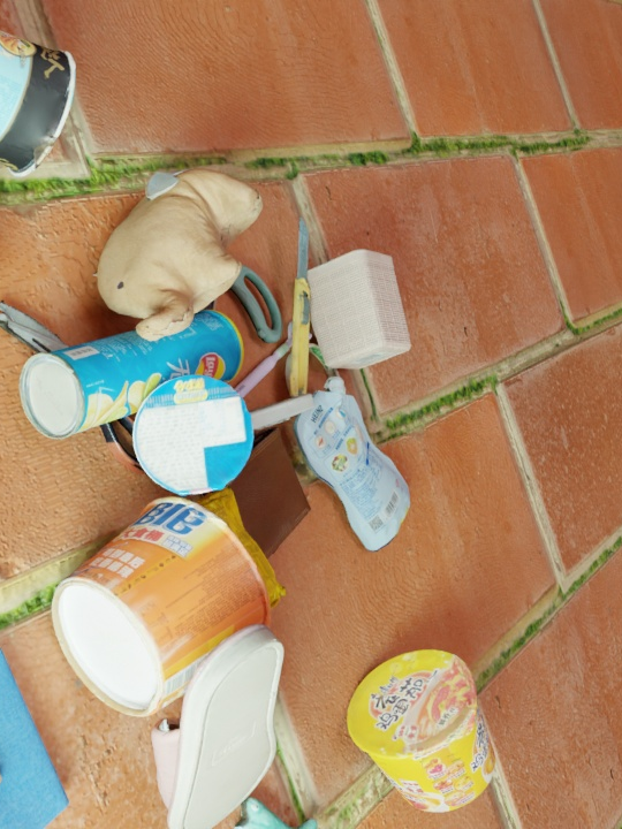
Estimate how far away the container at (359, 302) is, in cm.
118.1
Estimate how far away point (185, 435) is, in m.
0.851
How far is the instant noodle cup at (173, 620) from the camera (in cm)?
82.8
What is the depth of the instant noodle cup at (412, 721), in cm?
108.1
